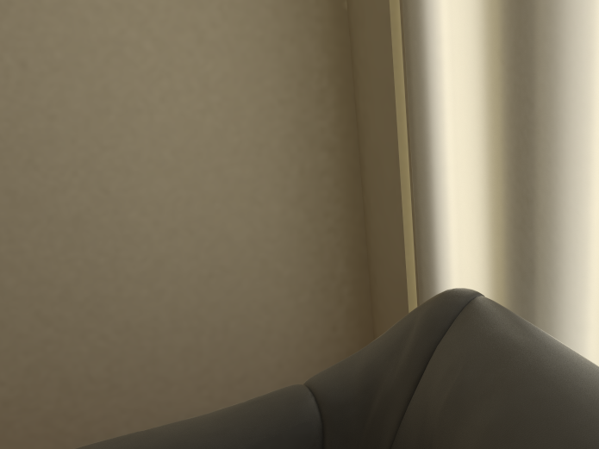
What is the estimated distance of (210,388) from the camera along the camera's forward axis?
8.74 feet

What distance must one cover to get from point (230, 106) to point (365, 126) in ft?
1.42

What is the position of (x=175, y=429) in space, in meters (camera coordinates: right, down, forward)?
(-0.24, 0.40, 1.52)

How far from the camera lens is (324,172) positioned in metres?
2.53

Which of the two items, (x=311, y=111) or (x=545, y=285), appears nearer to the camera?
(x=545, y=285)

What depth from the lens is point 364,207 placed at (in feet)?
8.55

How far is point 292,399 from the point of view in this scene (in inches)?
60.2

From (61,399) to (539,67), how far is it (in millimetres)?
1869

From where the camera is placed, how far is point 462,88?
5.59ft

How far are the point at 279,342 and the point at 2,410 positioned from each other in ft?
3.03

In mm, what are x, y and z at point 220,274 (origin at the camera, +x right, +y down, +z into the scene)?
(-262, 165, 2542)

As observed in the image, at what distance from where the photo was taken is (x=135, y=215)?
2401 mm

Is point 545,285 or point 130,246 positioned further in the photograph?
point 130,246

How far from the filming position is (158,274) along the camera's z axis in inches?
97.7

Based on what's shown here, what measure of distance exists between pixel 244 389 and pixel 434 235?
104 centimetres

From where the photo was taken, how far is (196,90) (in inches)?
91.9

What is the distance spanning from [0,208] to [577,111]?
168cm

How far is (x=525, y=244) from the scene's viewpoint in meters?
1.57

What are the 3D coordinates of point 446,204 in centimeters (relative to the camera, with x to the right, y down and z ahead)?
(37, -5, 191)

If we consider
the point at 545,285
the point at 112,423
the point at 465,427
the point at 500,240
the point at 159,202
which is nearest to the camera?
the point at 465,427

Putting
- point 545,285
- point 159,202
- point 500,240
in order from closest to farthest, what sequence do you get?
1. point 545,285
2. point 500,240
3. point 159,202

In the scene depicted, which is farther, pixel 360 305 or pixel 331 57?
pixel 360 305

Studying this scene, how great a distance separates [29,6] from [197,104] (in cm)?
54
